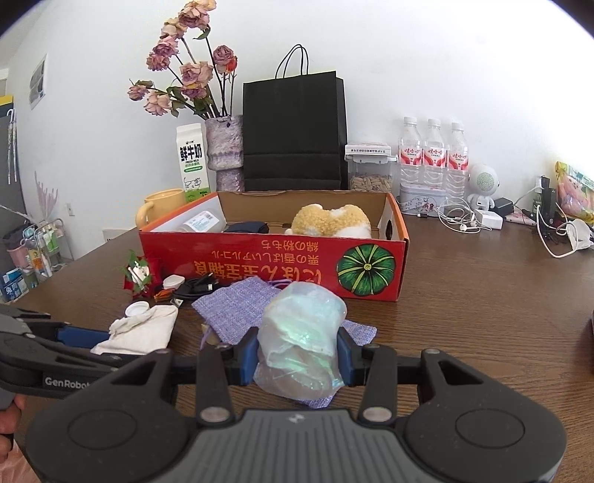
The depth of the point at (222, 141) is 65.0 cm.
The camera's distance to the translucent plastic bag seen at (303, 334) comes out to 12.1 cm.
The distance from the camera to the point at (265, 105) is 59.1 cm.
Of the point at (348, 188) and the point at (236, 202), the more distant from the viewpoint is the point at (348, 188).
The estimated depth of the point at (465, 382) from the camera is 6.9 cm.
